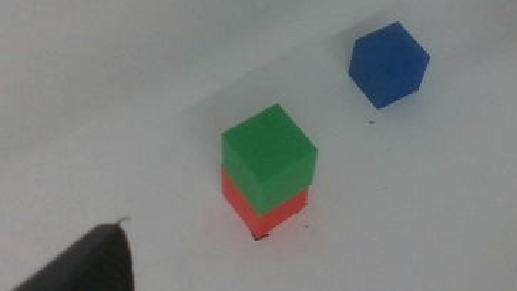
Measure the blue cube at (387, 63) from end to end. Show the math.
Actual size: about 6.7 cm
Endpoints: (359, 87), (416, 41)
Size in the image = sqrt((416 - 359)^2 + (87 - 41)^2) = 73 px
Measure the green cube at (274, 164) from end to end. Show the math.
Actual size: about 6.8 cm
Endpoints: (245, 120), (293, 194)
Size in the image = sqrt((293 - 245)^2 + (194 - 120)^2) = 88 px
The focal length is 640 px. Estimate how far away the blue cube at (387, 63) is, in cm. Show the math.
Distance from the camera = focal length * actual size / size in the image = 640 * 6.7 / 73 = 58.7 cm
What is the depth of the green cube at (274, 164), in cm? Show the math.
Distance from the camera = focal length * actual size / size in the image = 640 * 6.8 / 88 = 49.5 cm
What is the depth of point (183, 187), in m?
0.540
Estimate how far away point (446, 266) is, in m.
0.513
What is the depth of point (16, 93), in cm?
58.9
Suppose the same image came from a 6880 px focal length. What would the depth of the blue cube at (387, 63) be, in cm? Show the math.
Distance from the camera = focal length * actual size / size in the image = 6880 * 6.7 / 73 = 631.5 cm
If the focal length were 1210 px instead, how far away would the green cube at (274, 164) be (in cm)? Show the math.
Distance from the camera = focal length * actual size / size in the image = 1210 * 6.8 / 88 = 93.5 cm
